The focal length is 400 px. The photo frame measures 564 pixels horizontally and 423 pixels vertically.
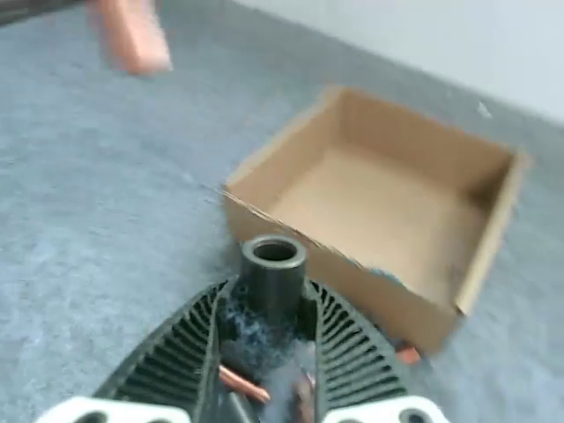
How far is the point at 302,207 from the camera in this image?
30.6 centimetres

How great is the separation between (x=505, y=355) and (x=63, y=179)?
344mm

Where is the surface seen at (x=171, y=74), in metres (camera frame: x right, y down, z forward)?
(-0.134, -0.153, 0.444)

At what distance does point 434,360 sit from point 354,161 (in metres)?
0.175

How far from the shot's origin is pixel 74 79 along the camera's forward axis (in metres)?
0.434

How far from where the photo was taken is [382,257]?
0.276 metres

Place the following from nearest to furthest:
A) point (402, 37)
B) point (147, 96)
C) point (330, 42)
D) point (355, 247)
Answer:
point (355, 247) → point (147, 96) → point (402, 37) → point (330, 42)

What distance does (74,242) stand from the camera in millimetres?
282

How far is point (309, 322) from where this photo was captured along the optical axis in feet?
0.369

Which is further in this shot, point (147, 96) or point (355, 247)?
point (147, 96)

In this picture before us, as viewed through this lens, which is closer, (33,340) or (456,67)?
(33,340)

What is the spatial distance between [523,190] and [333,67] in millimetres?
244

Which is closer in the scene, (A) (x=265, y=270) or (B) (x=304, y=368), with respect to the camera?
(A) (x=265, y=270)

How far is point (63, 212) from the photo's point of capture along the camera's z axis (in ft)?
0.990

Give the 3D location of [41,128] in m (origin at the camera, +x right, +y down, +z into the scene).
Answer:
(-0.234, -0.078, 0.374)

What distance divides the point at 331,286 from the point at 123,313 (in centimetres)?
12.9

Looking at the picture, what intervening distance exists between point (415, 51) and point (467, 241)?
0.266 meters

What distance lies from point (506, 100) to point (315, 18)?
0.259m

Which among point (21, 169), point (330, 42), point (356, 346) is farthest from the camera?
point (330, 42)

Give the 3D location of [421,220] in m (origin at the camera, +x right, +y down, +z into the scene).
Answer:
(0.098, 0.007, 0.300)

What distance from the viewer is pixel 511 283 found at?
26.5cm

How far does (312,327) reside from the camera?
4.38 inches

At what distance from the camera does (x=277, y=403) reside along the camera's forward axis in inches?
8.32
